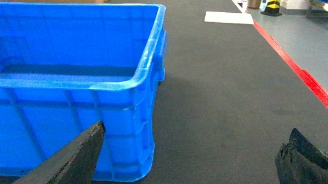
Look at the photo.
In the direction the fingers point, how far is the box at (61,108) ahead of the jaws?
About 11.2 centimetres along the axis.
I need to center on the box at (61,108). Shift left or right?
Left!
